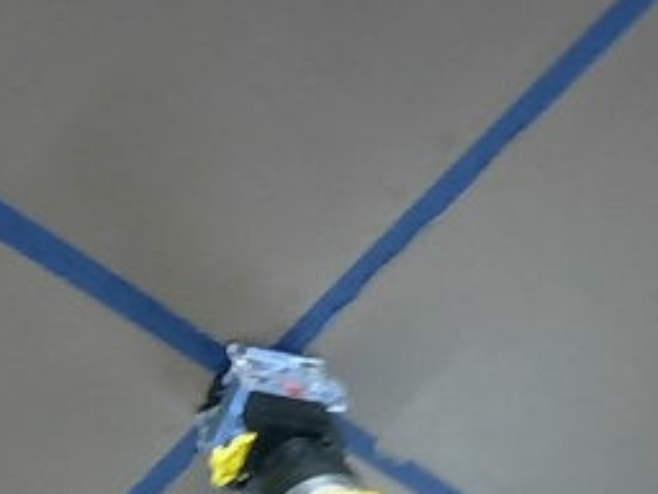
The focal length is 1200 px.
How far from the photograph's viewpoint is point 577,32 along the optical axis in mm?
336

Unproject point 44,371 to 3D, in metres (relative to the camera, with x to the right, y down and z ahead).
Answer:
(-0.081, 0.035, 0.339)

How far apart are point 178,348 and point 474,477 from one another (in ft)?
0.423

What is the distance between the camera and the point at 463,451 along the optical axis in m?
0.411

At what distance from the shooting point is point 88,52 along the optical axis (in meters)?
0.295

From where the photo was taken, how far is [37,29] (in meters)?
0.288

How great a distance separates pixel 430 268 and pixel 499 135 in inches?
1.78

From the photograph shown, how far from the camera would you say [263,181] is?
1.079 feet

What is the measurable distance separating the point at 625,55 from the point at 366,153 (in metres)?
0.078

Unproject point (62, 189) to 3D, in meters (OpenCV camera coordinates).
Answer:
(-0.068, -0.015, 0.311)

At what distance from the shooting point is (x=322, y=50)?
314 mm

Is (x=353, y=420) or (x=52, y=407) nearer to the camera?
(x=52, y=407)

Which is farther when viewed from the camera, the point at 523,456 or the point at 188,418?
the point at 523,456

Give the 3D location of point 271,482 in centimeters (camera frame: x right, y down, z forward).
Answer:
(-1.6, 6.3, 31.9)

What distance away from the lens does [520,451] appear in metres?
0.420

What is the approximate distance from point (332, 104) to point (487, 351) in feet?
0.358

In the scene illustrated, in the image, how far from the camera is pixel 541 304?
1.264ft

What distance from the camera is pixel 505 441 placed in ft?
1.360

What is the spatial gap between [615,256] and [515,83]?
77 millimetres

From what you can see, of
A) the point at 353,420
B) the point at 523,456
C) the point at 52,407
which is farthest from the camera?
the point at 523,456

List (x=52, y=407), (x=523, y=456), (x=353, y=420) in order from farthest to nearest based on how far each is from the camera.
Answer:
(x=523, y=456) → (x=353, y=420) → (x=52, y=407)
